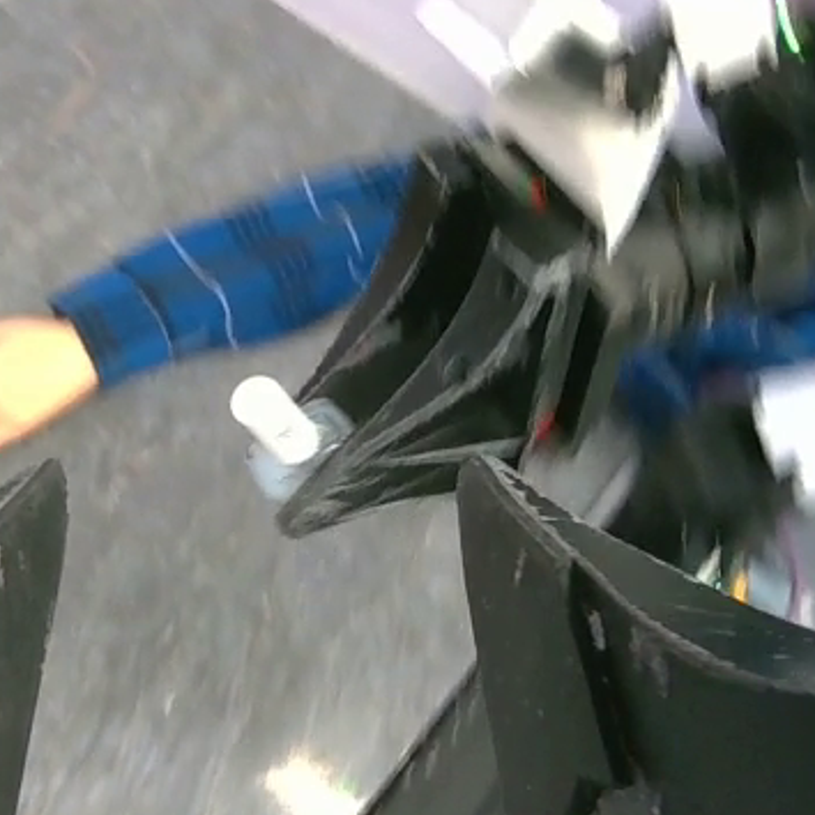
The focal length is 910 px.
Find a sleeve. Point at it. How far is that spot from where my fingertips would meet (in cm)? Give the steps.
Where the fingertips would meet: at (263, 481), depth ≈ 14.9 cm
Sleeve: at (256, 272), depth ≈ 65.5 cm
Forward = object depth − fingertip depth = 65.5 − 14.9 = 50.6 cm
Right of the fingertips ≈ -1.1 cm
Down from the fingertips ≈ -8.8 cm
Total distance = √(forward² + right² + down²) = √(50.6² + (-1.1)² + (-8.8)²) = 51.4 cm
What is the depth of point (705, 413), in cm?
53.3
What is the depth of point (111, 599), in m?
0.561
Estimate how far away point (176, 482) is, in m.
0.610
